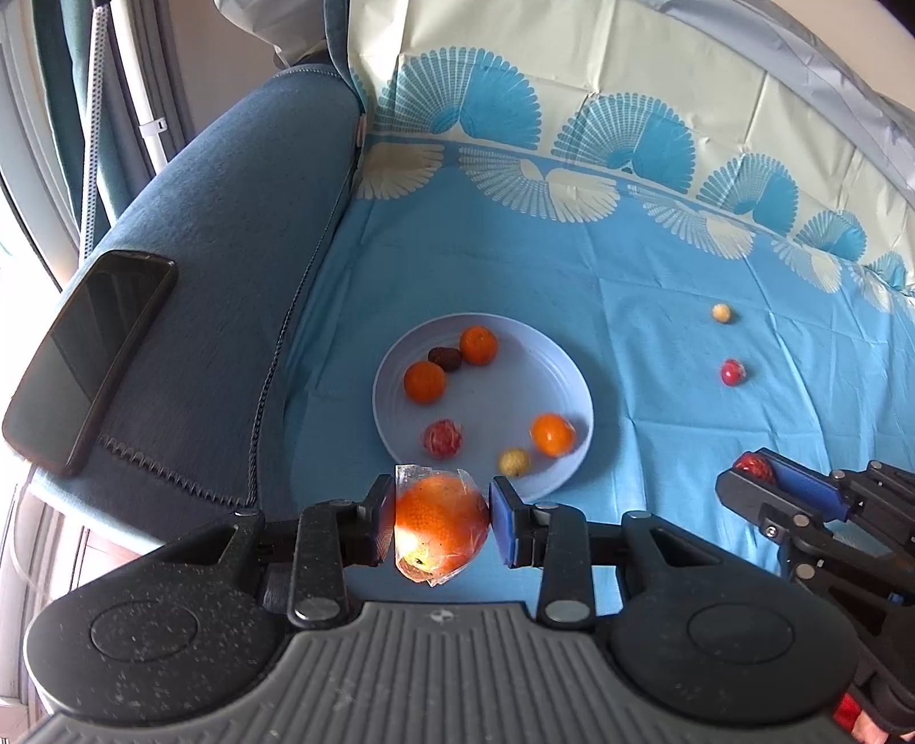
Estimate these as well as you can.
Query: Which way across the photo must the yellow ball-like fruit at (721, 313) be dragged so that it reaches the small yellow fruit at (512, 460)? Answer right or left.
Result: left
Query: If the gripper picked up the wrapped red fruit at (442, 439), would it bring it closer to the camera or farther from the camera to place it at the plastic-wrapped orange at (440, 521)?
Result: closer
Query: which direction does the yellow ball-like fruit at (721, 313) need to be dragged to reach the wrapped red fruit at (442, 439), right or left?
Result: left
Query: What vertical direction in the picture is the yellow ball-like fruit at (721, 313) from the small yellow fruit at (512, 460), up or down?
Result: up
